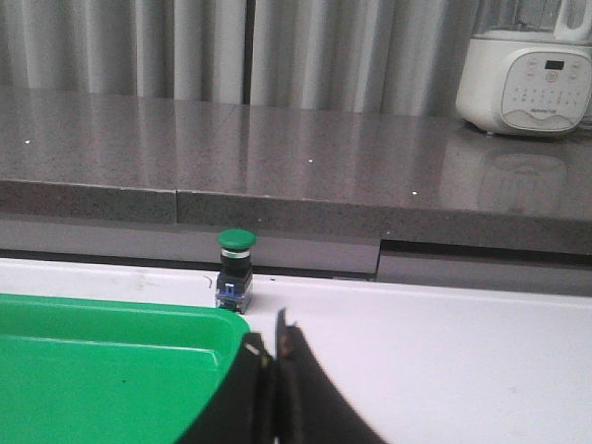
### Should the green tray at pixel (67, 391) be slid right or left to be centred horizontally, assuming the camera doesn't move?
right

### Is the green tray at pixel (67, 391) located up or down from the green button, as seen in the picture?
down

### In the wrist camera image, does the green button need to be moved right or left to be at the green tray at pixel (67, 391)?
left

